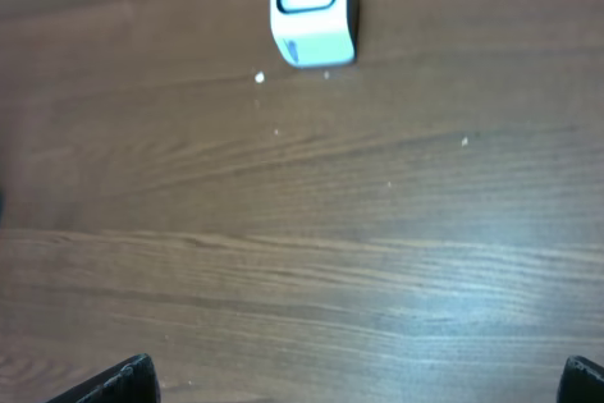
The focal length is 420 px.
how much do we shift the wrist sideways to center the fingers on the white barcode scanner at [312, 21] Left 2 in
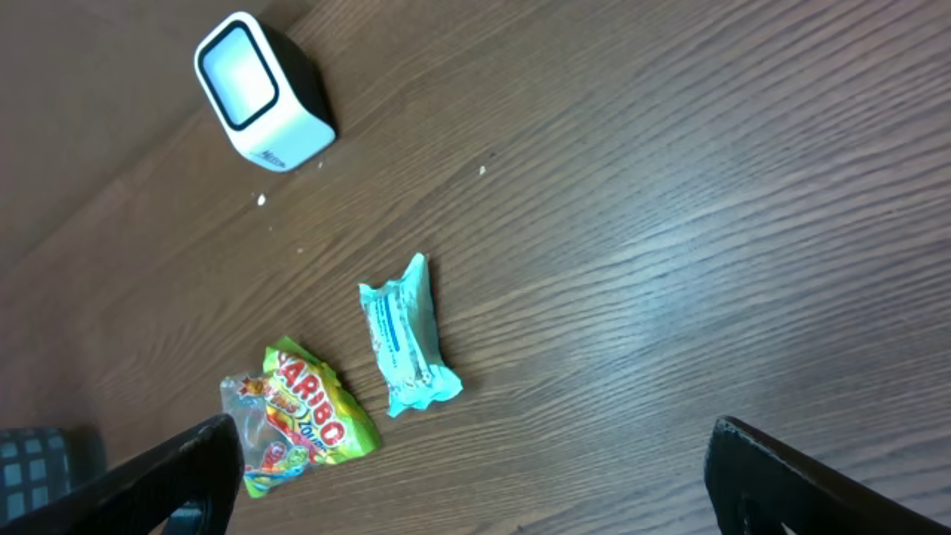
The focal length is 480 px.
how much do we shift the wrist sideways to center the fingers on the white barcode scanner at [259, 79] Left 8 in
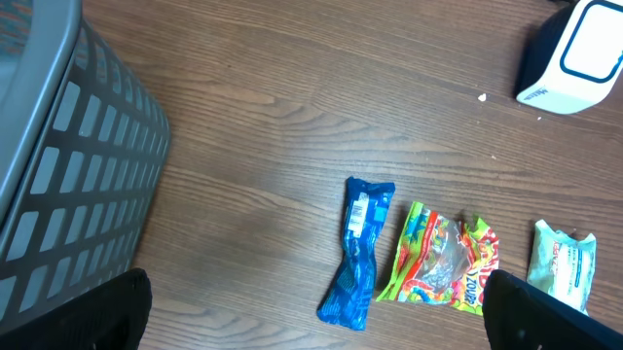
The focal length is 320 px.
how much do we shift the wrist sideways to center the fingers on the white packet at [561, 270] Right 12 in
